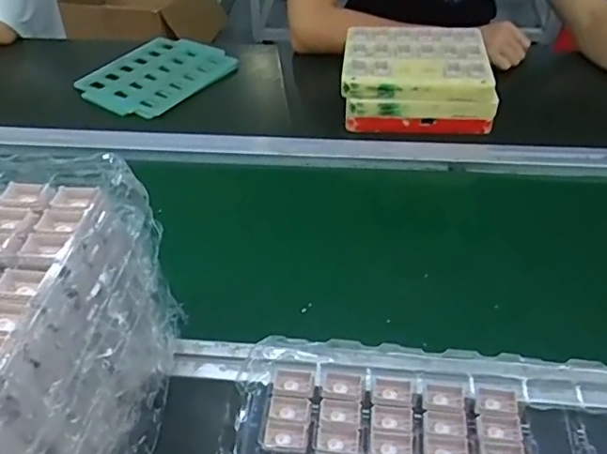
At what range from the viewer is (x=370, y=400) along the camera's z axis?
0.479 m

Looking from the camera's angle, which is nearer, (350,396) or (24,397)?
(24,397)

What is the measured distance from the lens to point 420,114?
782 millimetres

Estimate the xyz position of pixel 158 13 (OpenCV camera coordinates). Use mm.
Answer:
(-531, -782, 2102)

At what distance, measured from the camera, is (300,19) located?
968 millimetres

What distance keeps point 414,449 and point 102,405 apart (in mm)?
236

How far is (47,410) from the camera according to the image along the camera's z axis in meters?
0.350

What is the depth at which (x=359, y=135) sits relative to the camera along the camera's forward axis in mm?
818

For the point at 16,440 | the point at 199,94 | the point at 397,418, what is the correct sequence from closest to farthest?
the point at 16,440, the point at 397,418, the point at 199,94

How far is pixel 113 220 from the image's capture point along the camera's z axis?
1.345ft

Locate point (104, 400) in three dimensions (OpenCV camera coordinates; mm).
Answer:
(-139, 121, 402)

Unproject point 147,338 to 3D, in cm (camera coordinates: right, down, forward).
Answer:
(-12.5, 8.9, 46.0)

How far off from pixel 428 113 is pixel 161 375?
1.629ft

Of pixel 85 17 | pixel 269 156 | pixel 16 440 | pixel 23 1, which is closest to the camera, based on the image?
pixel 16 440

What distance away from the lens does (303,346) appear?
512 millimetres

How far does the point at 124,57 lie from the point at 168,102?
0.566ft

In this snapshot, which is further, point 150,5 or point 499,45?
point 150,5

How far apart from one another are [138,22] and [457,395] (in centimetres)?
200.1

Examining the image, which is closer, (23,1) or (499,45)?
(499,45)

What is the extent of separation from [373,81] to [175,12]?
62.61 inches

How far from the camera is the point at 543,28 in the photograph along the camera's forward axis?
244.3 cm

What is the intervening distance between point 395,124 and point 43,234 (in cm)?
53.4

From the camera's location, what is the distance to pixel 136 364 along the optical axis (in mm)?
444
